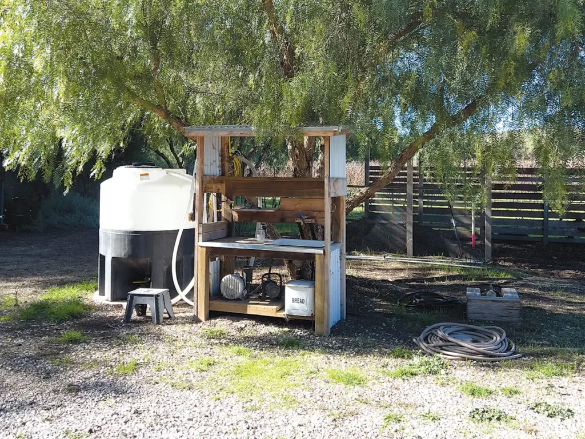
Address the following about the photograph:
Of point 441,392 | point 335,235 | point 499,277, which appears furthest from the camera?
point 499,277

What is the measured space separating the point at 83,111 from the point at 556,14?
401 centimetres

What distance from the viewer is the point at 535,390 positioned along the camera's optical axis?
3.86 meters

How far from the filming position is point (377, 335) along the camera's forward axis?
17.1 ft

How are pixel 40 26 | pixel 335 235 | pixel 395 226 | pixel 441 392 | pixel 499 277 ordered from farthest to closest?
1. pixel 395 226
2. pixel 499 277
3. pixel 335 235
4. pixel 40 26
5. pixel 441 392

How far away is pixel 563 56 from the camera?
4023mm

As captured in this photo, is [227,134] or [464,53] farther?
[227,134]

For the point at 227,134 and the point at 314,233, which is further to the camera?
the point at 314,233

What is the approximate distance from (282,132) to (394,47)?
123 centimetres

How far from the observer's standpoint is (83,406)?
3543mm

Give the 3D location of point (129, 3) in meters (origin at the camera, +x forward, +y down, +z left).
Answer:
(5.00, -1.91, 1.44)

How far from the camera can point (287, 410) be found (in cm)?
347

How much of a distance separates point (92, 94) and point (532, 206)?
8.31m

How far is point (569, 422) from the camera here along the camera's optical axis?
334cm

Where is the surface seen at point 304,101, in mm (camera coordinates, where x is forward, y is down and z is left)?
(4754, -992, -103)

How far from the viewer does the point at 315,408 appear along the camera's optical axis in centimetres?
352

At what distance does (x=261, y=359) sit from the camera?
4.45m

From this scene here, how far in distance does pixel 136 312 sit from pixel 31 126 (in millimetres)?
2118

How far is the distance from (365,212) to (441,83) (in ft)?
22.5

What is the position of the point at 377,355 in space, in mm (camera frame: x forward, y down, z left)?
(4621, 1109, -694)

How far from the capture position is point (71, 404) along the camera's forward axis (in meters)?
3.56

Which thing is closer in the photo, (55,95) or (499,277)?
(55,95)

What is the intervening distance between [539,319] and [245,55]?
13.4 feet
